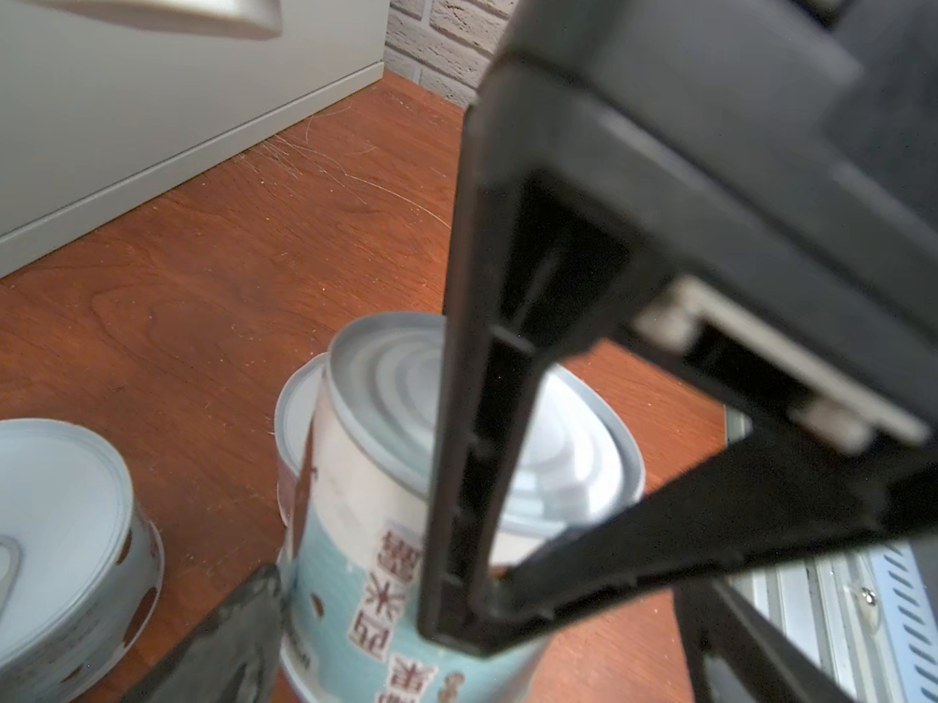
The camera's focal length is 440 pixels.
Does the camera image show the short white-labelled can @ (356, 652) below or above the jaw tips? below
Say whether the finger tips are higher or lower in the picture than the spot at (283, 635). higher
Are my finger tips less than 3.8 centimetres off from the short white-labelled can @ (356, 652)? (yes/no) yes
